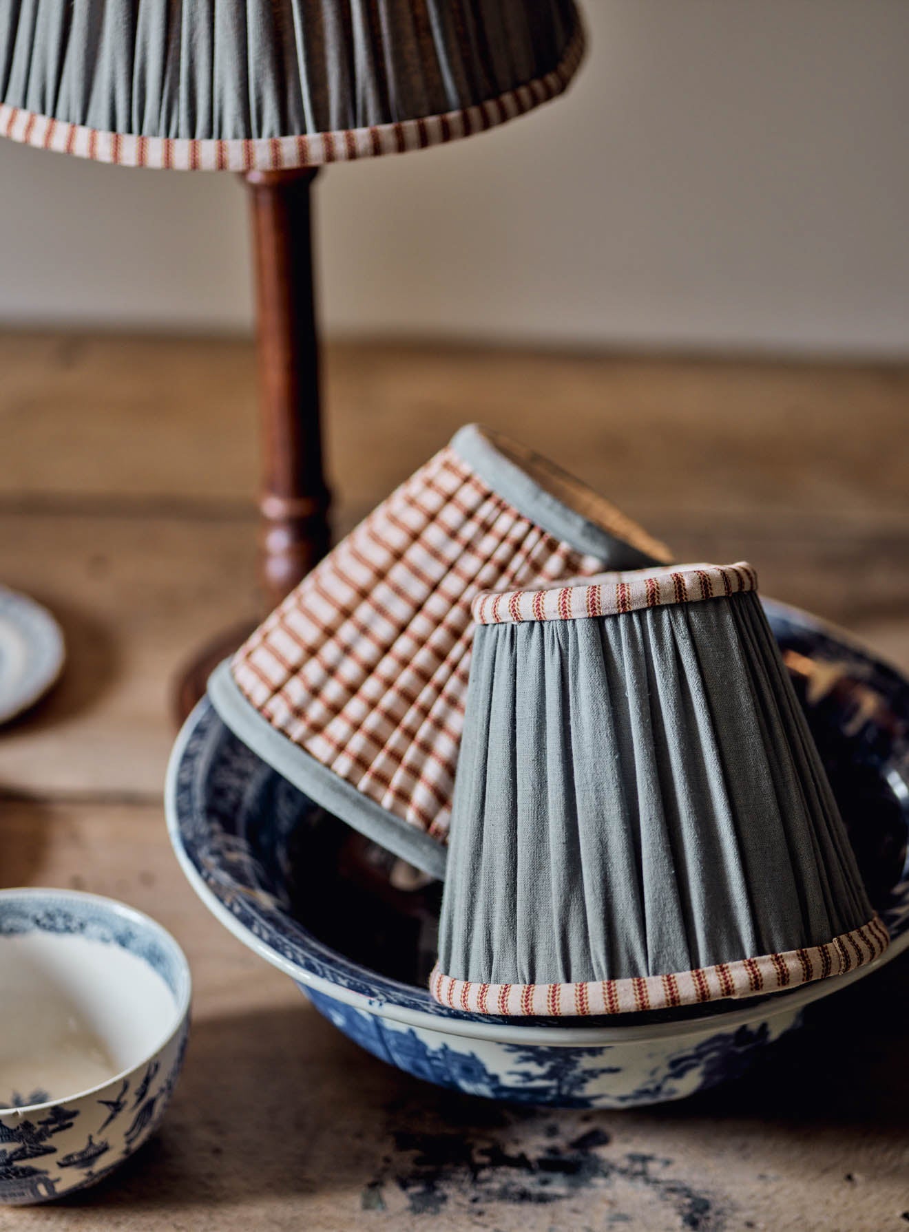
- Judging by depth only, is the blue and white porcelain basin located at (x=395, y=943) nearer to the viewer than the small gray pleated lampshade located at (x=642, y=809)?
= Nope.
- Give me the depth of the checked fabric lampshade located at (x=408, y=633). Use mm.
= 660
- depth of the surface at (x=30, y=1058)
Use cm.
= 67.1
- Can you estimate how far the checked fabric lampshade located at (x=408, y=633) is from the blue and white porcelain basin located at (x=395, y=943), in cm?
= 11.9
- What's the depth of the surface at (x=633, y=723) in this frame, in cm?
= 58.0
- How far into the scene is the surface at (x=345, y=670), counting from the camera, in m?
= 0.657
